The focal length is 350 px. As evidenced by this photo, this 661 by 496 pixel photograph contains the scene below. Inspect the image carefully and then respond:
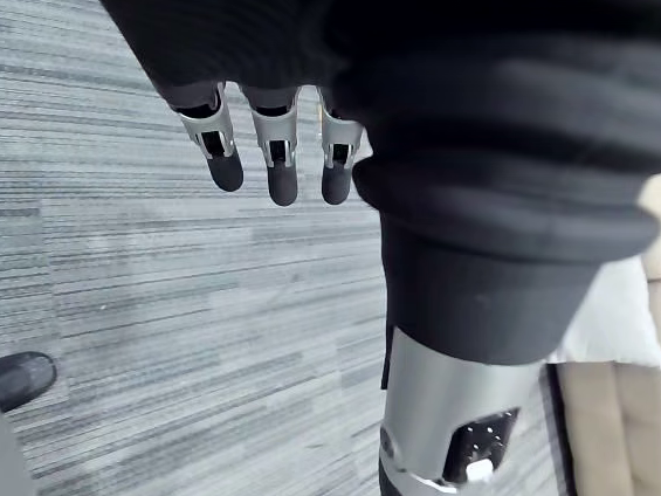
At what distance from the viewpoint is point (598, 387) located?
3.913 feet

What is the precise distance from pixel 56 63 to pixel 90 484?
0.589 m

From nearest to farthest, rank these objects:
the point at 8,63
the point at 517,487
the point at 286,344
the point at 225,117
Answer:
the point at 225,117 → the point at 8,63 → the point at 286,344 → the point at 517,487

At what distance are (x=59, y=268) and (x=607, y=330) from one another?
1.309 metres

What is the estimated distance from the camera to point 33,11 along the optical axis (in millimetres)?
509

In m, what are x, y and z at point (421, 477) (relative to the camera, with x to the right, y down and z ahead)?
(0.023, 0.057, 0.088)

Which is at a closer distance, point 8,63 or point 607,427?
point 8,63

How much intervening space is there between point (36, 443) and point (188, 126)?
566 millimetres

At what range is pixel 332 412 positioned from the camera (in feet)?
2.347

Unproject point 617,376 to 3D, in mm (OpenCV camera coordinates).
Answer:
(963, 430, 1138)

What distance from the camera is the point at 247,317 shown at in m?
0.637

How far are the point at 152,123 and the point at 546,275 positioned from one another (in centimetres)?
63.8

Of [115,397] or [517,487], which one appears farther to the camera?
[517,487]

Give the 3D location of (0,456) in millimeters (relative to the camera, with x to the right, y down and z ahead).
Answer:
(-153, 97, 172)

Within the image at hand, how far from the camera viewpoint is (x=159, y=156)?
58.0 cm

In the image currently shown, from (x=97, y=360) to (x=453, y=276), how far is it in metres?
0.601

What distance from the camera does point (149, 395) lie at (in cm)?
55.5

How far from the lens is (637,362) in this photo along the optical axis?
40.54 inches

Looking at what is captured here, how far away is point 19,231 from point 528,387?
24.21 inches

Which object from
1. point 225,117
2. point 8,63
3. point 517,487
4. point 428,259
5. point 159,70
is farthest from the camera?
point 517,487

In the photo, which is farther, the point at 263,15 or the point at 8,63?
the point at 8,63

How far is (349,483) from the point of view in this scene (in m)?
0.723

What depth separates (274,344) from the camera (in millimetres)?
661
